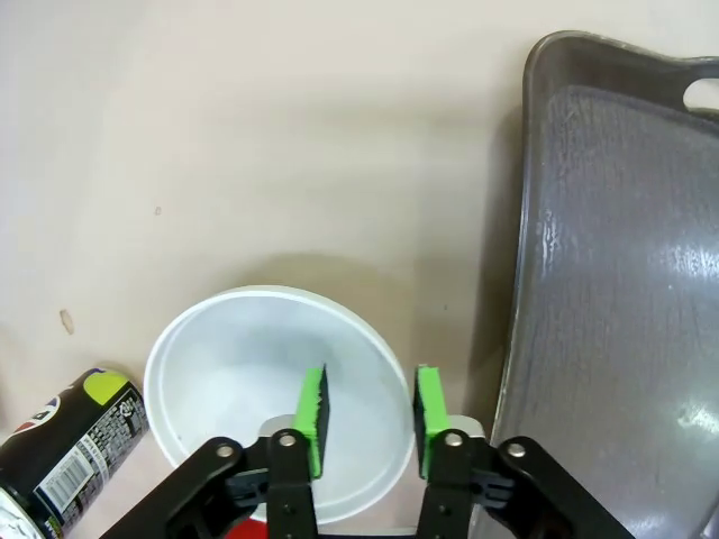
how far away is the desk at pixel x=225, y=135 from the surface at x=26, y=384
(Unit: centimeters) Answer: 23.0
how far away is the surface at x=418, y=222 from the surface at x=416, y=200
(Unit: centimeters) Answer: 1.0
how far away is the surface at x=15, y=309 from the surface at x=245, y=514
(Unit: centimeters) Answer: 23.0
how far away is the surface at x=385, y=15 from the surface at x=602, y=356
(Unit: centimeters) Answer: 20.3
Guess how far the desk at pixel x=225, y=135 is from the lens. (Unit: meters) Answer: 0.173
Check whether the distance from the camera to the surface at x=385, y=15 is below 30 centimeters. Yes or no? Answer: Yes
